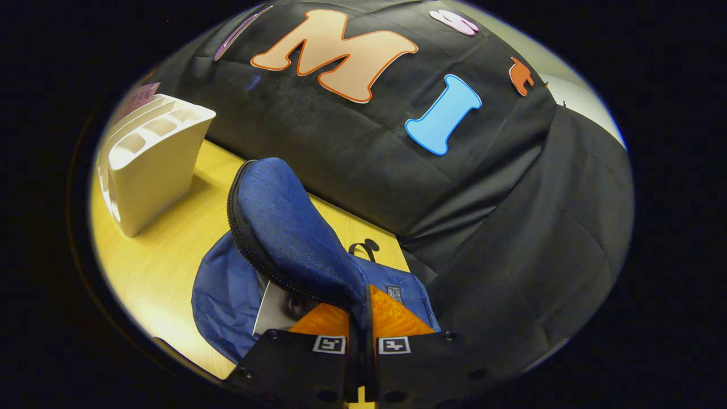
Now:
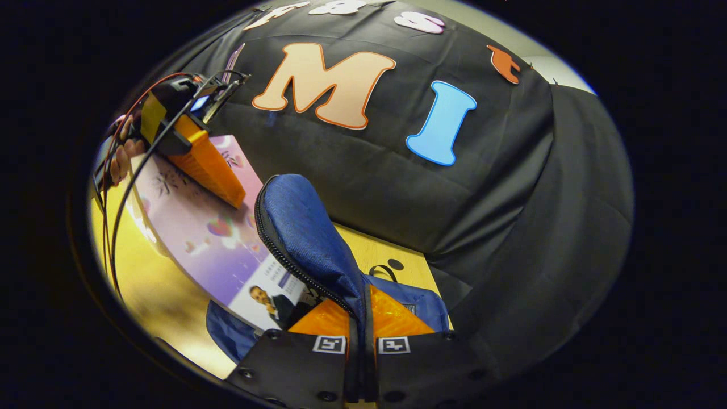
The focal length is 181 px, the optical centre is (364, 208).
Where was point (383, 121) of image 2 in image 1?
[387, 100]
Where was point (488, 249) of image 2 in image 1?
[457, 239]
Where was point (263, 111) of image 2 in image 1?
[260, 70]
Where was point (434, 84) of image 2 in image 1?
[447, 77]
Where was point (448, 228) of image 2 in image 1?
[424, 214]
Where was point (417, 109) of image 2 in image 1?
[424, 96]
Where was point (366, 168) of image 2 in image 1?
[357, 144]
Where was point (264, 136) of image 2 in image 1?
[253, 95]
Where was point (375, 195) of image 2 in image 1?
[361, 172]
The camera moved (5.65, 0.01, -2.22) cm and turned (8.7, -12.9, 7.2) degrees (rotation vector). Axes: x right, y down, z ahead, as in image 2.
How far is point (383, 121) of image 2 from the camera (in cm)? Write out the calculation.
Match in image 1: (387, 100)
Lens distortion: too large to triangulate
Depth ≈ 39.4 cm
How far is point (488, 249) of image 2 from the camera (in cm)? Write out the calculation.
Match in image 1: (457, 239)
Lens distortion: too large to triangulate
Depth ≈ 50.2 cm
